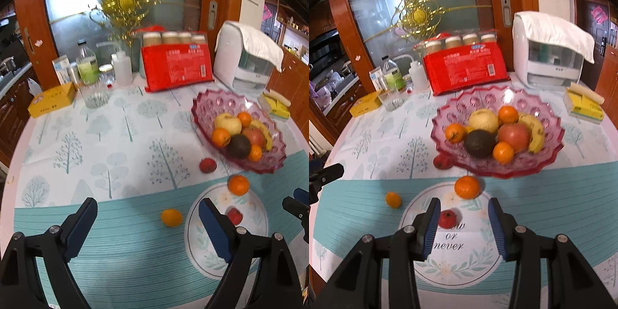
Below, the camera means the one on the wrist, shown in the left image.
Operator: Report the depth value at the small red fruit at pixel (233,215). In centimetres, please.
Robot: 22.1
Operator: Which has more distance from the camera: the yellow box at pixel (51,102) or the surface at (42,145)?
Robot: yellow box at pixel (51,102)
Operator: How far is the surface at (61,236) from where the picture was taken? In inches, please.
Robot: 2.4
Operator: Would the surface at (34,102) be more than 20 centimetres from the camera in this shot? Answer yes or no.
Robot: yes
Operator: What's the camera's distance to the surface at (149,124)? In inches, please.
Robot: 14.7
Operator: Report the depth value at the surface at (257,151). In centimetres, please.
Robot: 26.9
